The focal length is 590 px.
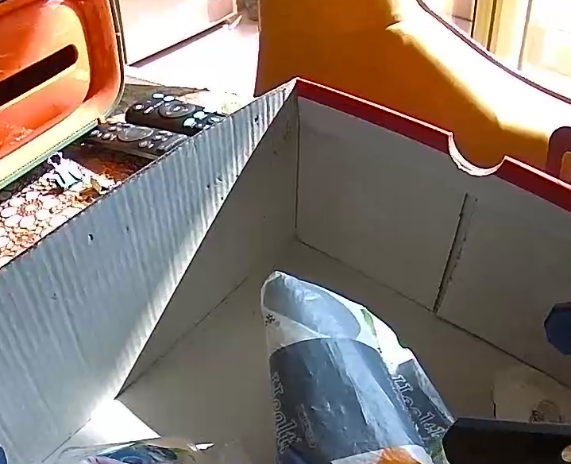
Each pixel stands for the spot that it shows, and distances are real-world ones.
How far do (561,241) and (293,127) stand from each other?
14.7 centimetres

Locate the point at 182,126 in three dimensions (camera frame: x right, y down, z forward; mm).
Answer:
(-77, -81, 448)

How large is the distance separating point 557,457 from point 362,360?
90mm

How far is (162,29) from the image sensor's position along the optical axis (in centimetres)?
182.7

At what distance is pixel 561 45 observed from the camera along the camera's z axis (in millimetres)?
1862

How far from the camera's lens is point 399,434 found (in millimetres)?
178

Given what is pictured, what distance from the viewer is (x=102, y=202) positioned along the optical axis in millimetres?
218

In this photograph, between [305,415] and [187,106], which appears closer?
[305,415]

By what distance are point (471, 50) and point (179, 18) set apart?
1.455 metres

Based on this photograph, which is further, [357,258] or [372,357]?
[357,258]

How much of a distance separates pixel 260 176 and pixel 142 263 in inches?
3.33

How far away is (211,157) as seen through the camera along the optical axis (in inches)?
10.50

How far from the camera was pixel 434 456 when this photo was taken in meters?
0.184

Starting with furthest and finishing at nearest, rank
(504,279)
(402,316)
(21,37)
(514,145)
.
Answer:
(514,145)
(21,37)
(402,316)
(504,279)

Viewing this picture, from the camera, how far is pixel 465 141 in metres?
0.615

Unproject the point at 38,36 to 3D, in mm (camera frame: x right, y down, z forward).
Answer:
(-161, -138, 368)

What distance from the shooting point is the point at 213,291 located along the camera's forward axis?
1.012ft

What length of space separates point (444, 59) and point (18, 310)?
1.758 feet

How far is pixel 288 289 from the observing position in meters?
0.215

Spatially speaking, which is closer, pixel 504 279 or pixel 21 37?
pixel 504 279

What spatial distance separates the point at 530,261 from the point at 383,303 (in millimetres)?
92

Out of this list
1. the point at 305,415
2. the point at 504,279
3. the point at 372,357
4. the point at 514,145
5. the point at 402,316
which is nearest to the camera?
the point at 305,415

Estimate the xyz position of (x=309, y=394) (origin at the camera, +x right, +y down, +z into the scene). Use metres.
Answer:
(0.008, 0.051, 0.184)
